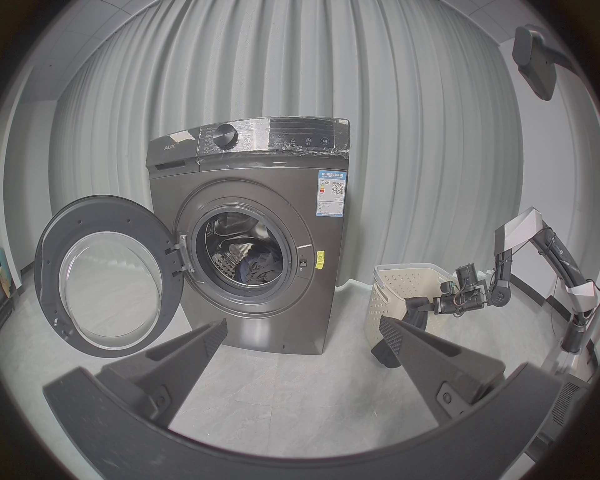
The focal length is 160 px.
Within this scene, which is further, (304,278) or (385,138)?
(385,138)

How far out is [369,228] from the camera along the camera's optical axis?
100.3cm

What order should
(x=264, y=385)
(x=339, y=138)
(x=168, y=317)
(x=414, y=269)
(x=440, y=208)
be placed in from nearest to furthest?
(x=339, y=138)
(x=168, y=317)
(x=264, y=385)
(x=414, y=269)
(x=440, y=208)

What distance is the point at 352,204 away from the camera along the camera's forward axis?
2.933 ft

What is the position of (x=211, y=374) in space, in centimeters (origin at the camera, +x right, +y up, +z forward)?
(-35.6, -54.8, 48.0)

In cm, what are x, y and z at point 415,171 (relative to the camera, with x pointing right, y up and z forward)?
(70.9, 41.5, 81.5)

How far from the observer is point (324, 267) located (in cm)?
44.6

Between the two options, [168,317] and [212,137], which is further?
[168,317]

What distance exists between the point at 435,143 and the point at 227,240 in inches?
54.14

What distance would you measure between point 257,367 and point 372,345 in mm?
518

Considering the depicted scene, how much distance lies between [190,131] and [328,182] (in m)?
0.398

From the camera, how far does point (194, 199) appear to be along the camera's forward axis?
15.84 inches

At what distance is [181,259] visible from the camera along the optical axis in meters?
0.449

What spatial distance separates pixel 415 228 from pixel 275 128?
3.587 ft

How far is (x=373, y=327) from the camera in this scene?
630 mm

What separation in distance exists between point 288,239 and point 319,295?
7.95 inches

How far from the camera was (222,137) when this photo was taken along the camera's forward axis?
1.063ft

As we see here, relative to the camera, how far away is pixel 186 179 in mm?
376

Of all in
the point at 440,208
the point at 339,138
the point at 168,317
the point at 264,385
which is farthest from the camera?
the point at 440,208

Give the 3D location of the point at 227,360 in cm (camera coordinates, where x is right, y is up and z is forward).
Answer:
(-30.8, -52.1, 55.8)

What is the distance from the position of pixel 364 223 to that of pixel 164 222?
1037mm

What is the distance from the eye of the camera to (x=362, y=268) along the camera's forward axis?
109.3cm

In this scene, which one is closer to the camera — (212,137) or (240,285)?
(212,137)
